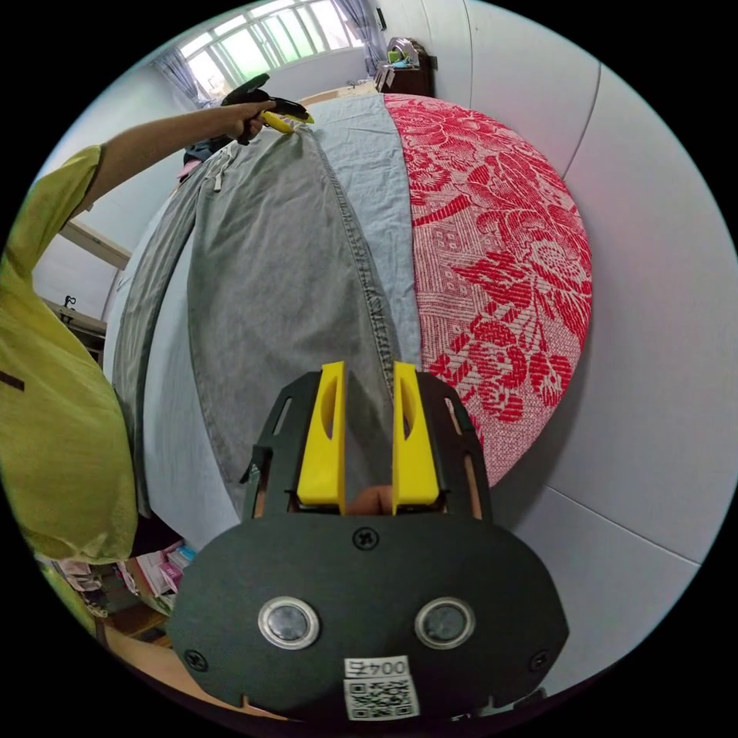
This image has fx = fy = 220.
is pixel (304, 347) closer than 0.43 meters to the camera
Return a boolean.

true

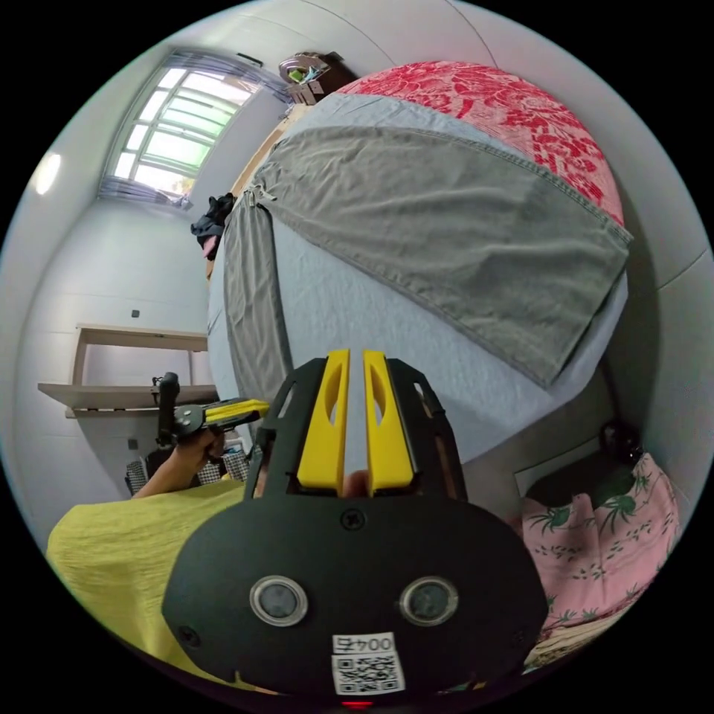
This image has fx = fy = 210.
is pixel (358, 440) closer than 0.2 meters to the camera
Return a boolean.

false

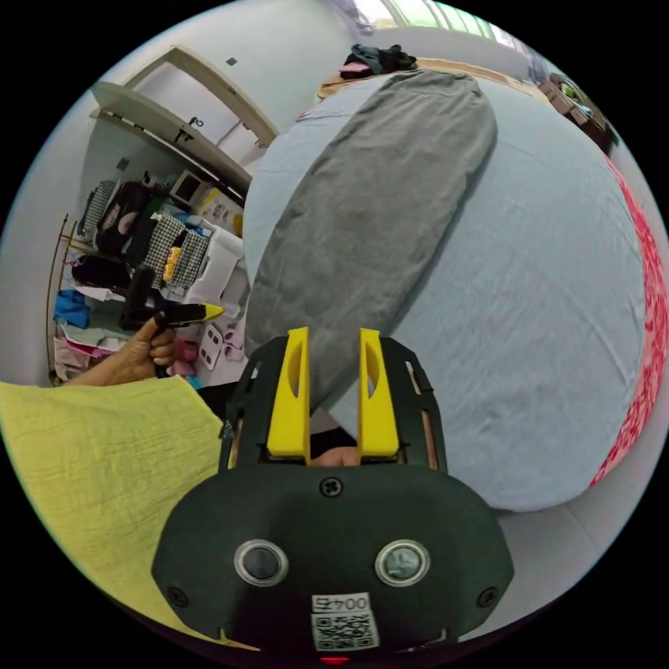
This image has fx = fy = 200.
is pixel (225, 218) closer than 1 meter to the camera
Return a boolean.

false

